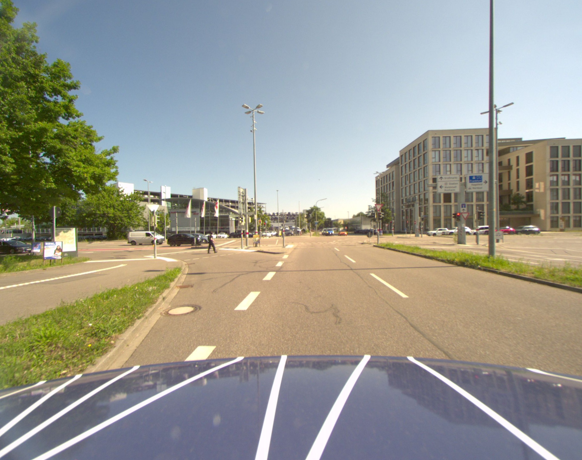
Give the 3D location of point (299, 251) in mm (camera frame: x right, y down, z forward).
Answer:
(631, 1694, 19277)

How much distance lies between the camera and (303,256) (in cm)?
1567

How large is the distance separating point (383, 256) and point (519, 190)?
8281 cm

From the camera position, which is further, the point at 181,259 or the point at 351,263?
the point at 181,259

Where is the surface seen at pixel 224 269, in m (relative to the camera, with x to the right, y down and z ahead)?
(-3.11, 1.85, 11.24)

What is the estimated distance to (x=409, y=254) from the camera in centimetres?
1433

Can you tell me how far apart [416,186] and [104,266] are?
76.7 m

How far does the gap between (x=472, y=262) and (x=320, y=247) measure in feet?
49.6

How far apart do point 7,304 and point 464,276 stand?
12.7 meters

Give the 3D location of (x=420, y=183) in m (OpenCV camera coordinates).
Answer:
(35.92, -12.87, 69.78)

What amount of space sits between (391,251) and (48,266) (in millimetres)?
20255

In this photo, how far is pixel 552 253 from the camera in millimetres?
16740

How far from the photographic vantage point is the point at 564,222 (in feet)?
201

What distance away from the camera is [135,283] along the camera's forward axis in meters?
7.95

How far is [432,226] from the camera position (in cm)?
6421

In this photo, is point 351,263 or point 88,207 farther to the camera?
point 88,207

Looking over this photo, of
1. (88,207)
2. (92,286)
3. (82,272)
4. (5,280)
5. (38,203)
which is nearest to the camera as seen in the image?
(92,286)

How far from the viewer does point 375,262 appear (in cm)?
1224

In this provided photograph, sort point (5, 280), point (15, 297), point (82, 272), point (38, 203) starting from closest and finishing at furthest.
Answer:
point (15, 297), point (5, 280), point (82, 272), point (38, 203)

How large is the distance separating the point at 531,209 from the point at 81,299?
91.7 meters

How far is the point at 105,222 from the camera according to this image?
167 ft

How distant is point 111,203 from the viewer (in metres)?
50.3

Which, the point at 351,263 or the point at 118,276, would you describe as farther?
the point at 351,263
